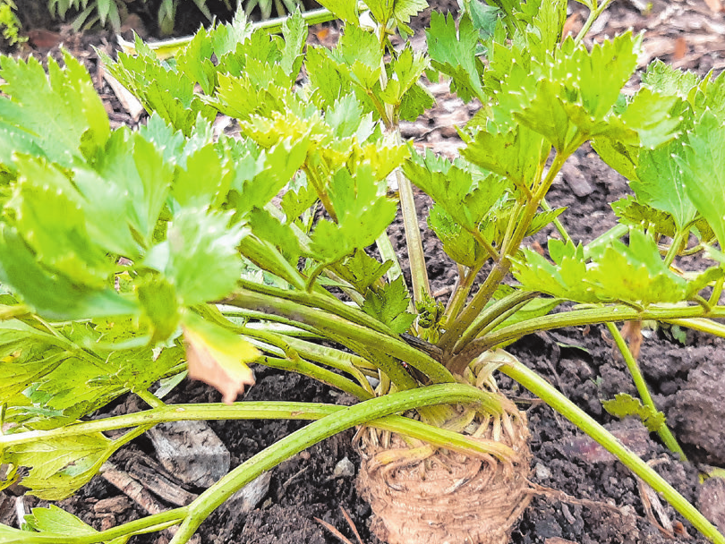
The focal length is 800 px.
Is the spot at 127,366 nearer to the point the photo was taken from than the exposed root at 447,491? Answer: yes
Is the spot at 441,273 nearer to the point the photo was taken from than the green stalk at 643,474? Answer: no
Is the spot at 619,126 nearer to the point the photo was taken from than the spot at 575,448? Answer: yes
